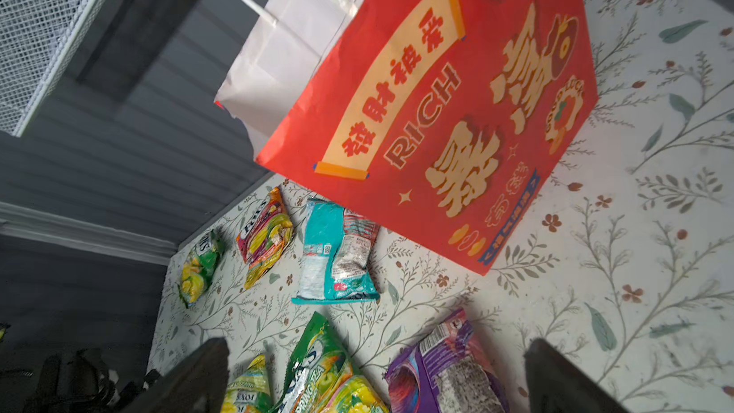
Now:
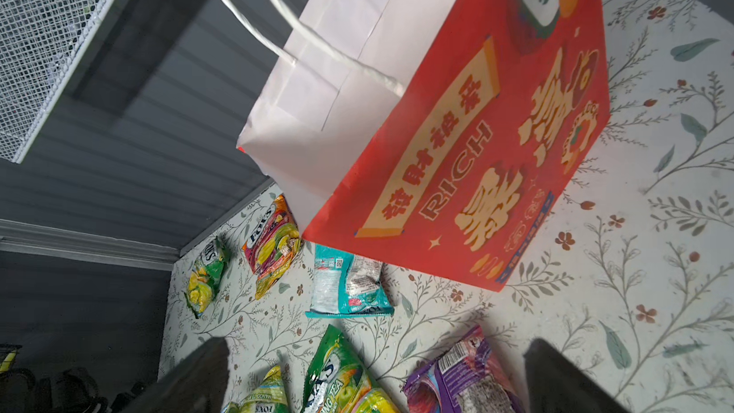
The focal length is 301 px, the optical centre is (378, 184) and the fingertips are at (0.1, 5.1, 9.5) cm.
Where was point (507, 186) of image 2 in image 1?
[482, 147]
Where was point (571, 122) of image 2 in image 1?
[553, 95]
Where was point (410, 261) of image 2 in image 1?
[380, 216]
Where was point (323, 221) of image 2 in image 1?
[278, 147]
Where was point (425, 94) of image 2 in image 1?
[380, 19]
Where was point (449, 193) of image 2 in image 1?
[415, 140]
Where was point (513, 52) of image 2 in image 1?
out of view
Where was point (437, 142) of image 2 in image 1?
[398, 77]
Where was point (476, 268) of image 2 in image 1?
[455, 240]
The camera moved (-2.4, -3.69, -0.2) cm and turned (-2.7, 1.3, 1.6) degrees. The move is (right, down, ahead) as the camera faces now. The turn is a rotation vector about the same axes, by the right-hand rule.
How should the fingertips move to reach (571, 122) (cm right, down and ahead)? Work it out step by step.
Match in image 1: (553, 95)
Lens distortion: small
Without the rotation = (553, 95) rotated by (2.7, -1.3, -1.6) degrees = (544, 76)
Shift in y = 76 - 122 = -46 px
Pixels from centre = 76 - 184 = -108 px
Depth = (focal length · move down - pixels from centre · move ahead) / shift = (301 · (-3.69) - (-108) · (-0.2)) / (-46) = (-1110.69 - 21.6) / (-46) = -1132.29 / (-46) = 24.6 cm
Right of the camera ≈ 15.8 cm
Down from the camera ≈ -4.7 cm
From the fingertips = (right, down, depth) - fingertips = (15.8, -4.7, 24.6) - (0.1, 5.1, 9.5) = (15.7, -9.8, 15.1) cm
Is that point where the fingertips would close? no
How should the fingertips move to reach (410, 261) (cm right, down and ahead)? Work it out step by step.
Match in image 1: (380, 216)
Lens distortion: small
Without the rotation = (380, 216) rotated by (2.7, -1.3, -1.6) degrees = (374, 202)
Shift in y = 202 - 261 = -59 px
Pixels from centre = 202 - 184 = 18 px
Depth = (focal length · move down - pixels from centre · move ahead) / shift = (301 · (-3.69) - 18 · (-0.2)) / (-59) = (-1110.69 - (-3.6)) / (-59) = -1107.09 / (-59) = 18.8 cm
Right of the camera ≈ 2.0 cm
Down from the camera ≈ 4.5 cm
From the fingertips = (right, down, depth) - fingertips = (2.0, 4.5, 18.8) - (0.1, 5.1, 9.5) = (1.9, -0.6, 9.3) cm
Is that point where the fingertips would close? no
